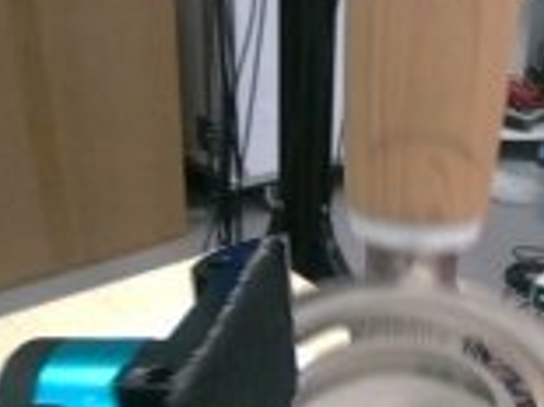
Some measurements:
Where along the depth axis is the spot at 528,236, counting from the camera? 7.3ft.
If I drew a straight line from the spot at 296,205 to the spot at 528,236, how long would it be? 3.5ft.
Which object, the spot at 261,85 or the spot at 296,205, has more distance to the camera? The spot at 261,85.
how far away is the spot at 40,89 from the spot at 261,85 1.8ft.
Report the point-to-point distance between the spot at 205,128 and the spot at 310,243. 3.0ft.
